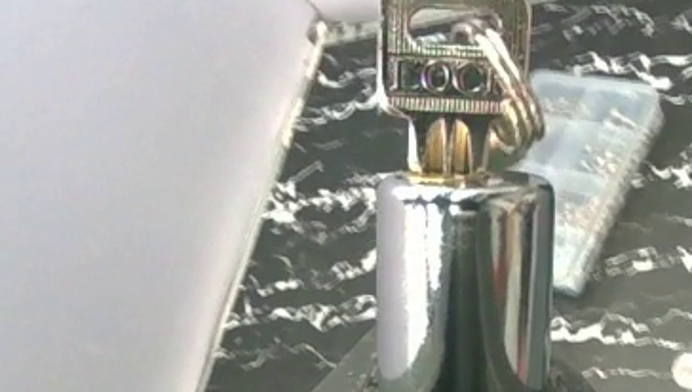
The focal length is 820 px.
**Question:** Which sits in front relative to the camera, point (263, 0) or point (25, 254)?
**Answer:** Point (25, 254)

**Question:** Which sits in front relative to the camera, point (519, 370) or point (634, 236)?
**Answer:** Point (519, 370)

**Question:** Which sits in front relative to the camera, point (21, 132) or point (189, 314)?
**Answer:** Point (21, 132)

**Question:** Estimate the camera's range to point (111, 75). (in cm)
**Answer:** 87.0 centimeters

